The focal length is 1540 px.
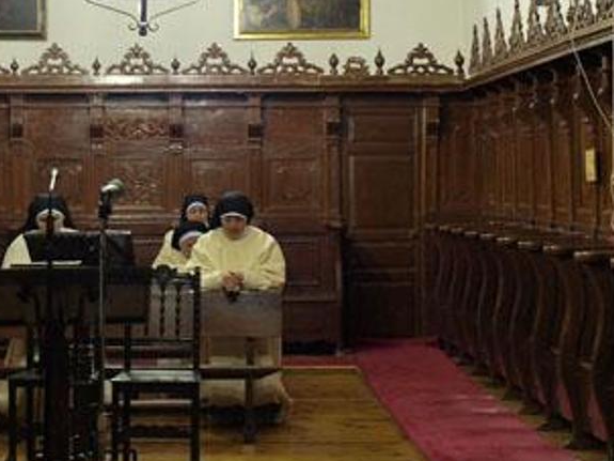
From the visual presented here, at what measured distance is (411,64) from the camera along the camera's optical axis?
1428cm

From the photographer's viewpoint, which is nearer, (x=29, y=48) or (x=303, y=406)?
(x=303, y=406)

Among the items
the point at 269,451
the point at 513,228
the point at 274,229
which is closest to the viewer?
the point at 269,451

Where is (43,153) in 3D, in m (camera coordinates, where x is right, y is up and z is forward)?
(-2.40, 0.70, 13.97)

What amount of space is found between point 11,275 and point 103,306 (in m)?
0.46

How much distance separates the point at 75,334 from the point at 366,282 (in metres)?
7.23

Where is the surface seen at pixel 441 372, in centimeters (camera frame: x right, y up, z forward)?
(106, -112, 1224)

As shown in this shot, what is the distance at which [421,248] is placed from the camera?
47.1 feet

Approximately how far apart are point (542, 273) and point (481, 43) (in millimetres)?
5228

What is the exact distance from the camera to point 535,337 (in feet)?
31.9

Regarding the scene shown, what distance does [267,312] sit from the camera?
399 inches

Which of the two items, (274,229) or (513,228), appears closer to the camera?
(513,228)

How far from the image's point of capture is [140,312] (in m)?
7.42

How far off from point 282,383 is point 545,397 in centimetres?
241

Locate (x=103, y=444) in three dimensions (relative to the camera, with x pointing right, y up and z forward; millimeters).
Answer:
(-908, -951, 6854)

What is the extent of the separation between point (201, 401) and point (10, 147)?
4824 millimetres

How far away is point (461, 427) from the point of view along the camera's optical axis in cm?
976

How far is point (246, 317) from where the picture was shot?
10143 mm

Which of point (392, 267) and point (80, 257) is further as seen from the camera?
point (392, 267)

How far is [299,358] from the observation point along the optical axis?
1348 centimetres

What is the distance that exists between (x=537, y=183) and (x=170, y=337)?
11.1ft

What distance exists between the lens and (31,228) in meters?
12.0

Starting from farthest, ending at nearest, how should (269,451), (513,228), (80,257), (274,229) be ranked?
1. (274,229)
2. (513,228)
3. (269,451)
4. (80,257)
